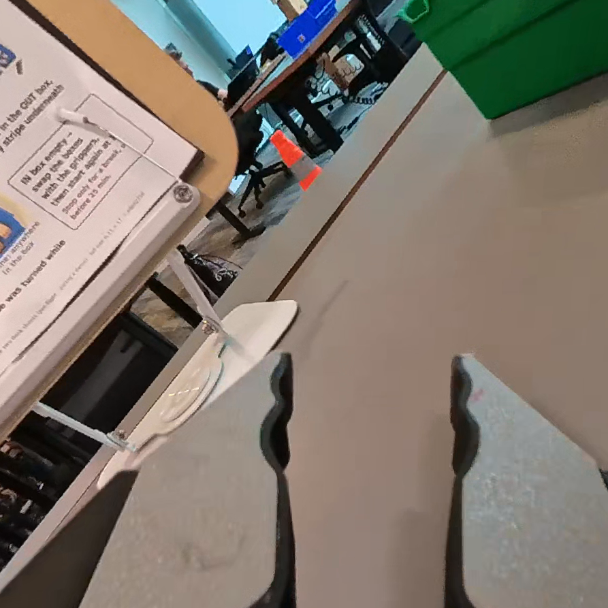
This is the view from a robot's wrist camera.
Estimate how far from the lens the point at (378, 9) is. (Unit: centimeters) 296.4 cm
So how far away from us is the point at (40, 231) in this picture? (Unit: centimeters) 38.3 cm
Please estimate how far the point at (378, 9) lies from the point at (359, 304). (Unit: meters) 2.940 m
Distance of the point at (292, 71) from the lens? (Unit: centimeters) 295.8 cm
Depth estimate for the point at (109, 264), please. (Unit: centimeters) 37.4 cm
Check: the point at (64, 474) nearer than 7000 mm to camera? yes
